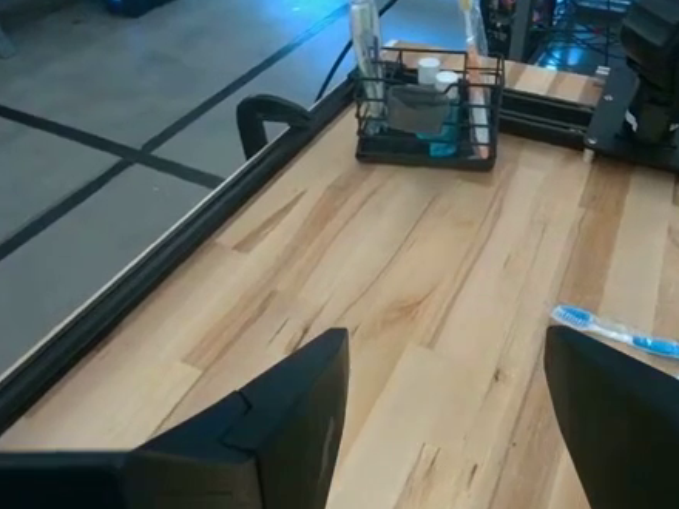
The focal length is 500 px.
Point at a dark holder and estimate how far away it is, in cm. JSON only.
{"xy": [398, 113], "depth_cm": 50.3}
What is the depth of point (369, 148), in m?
0.556
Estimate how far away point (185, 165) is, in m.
1.973
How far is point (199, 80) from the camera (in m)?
2.475
